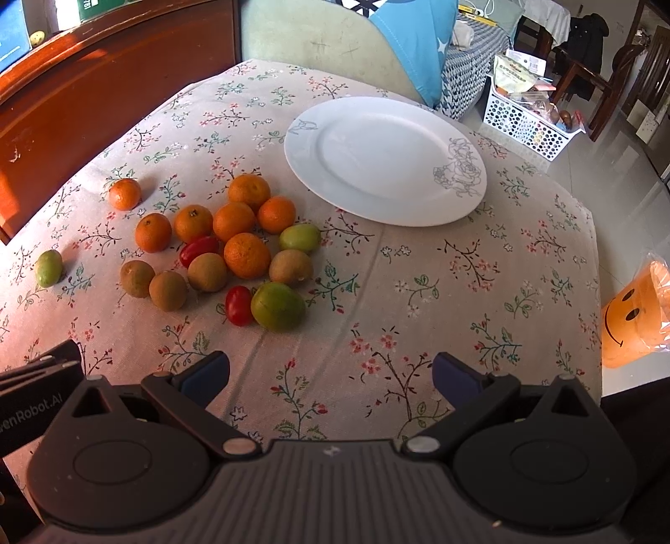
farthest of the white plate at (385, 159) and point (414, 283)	the white plate at (385, 159)
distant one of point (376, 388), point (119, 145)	point (119, 145)
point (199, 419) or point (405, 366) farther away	point (405, 366)
